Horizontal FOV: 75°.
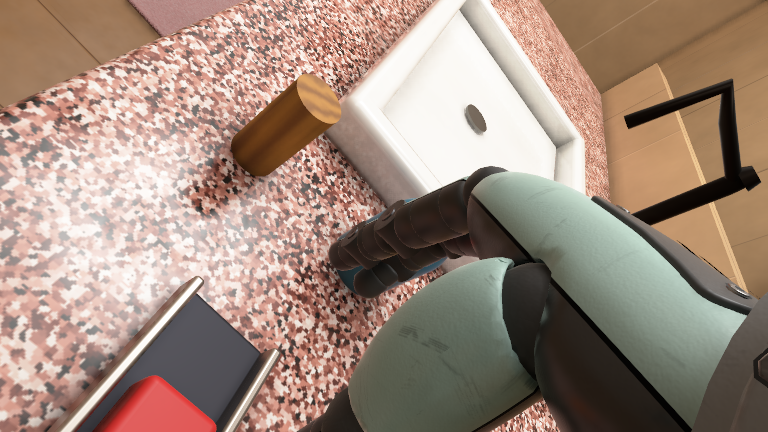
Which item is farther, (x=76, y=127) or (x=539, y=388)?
(x=76, y=127)

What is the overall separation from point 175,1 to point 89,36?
36.9 centimetres

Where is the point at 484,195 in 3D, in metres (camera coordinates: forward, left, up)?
(0.106, -0.021, 0.004)

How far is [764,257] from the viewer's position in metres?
1.333

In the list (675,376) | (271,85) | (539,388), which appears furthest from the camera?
(271,85)

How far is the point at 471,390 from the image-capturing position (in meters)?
0.076

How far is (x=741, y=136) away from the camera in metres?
1.773

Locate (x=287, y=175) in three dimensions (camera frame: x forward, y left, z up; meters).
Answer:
(0.458, 0.088, 0.037)

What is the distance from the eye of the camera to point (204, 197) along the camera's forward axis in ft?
1.250

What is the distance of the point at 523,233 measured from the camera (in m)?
0.087

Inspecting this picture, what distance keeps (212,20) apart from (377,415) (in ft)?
1.548

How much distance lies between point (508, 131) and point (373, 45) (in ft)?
1.168

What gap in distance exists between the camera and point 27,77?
3.947ft

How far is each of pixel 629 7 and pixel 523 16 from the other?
152.6 centimetres

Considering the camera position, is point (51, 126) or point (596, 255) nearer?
point (596, 255)

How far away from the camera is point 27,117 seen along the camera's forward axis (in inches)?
12.18

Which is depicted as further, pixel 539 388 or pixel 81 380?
pixel 81 380

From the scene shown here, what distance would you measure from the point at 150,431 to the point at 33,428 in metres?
0.057

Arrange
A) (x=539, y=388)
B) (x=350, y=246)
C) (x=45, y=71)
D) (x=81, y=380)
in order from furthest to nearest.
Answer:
(x=45, y=71), (x=81, y=380), (x=350, y=246), (x=539, y=388)

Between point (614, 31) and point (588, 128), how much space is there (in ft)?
5.096

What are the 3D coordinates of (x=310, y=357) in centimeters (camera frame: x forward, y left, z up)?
(39.2, 5.7, -11.1)

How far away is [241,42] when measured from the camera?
0.487 metres

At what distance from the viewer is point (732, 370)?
0.153 feet
